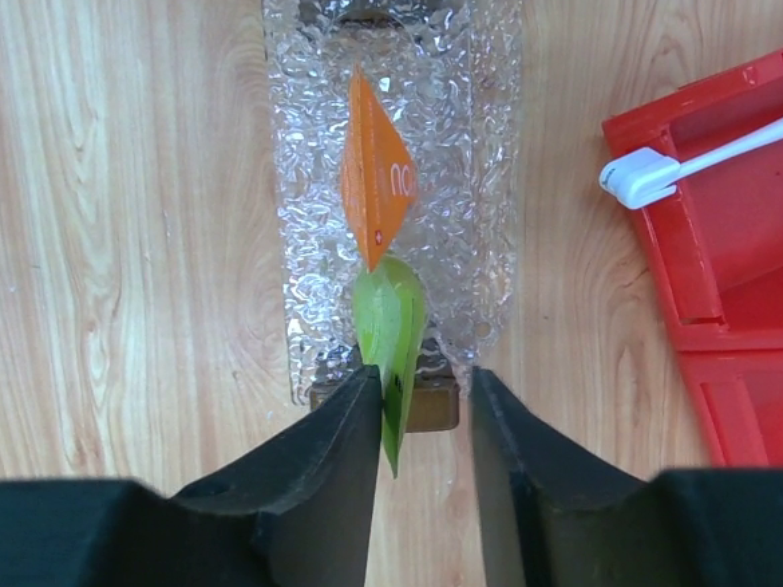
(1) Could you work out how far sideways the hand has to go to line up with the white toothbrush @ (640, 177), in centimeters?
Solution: right: 9.4
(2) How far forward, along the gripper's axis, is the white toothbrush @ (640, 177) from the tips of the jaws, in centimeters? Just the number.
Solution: 11.4
